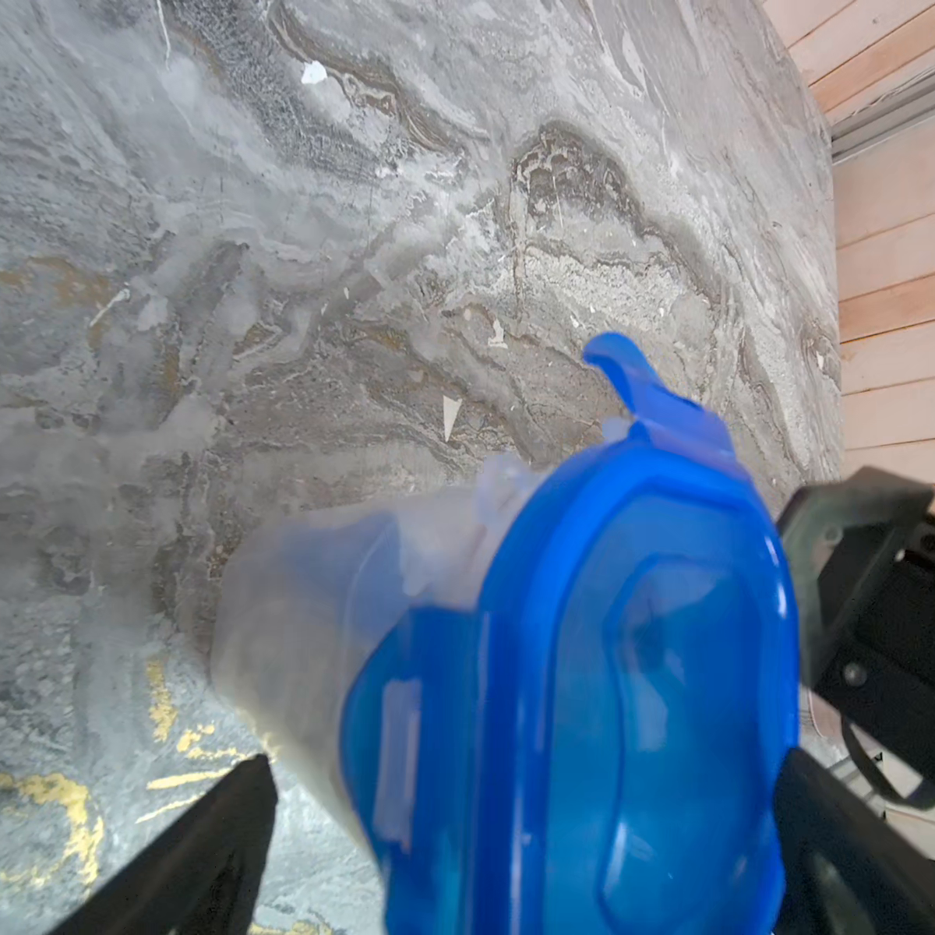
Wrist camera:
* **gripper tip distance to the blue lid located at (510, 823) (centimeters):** 2.9
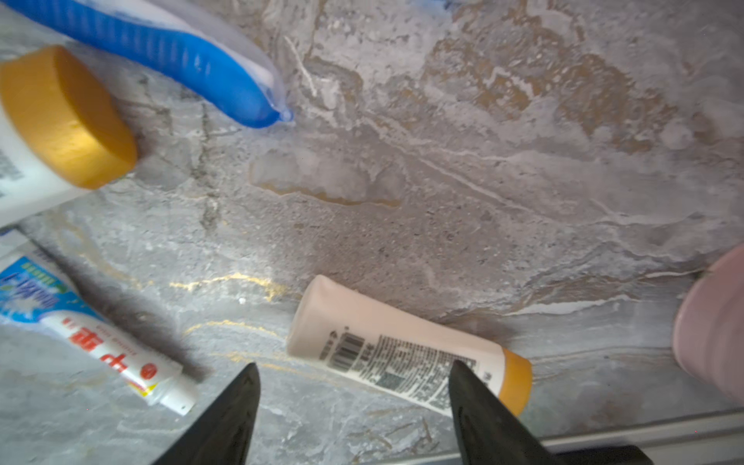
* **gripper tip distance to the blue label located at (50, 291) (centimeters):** 13.7
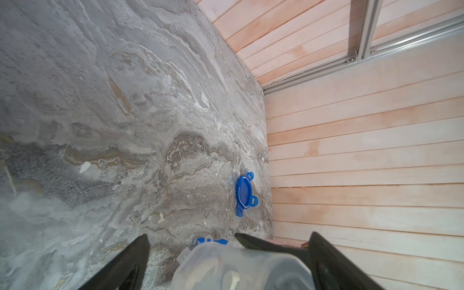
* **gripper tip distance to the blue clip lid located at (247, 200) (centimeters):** 39.3
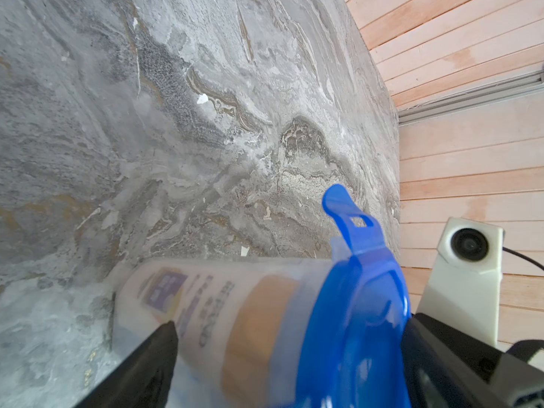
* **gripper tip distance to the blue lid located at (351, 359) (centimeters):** 2.8
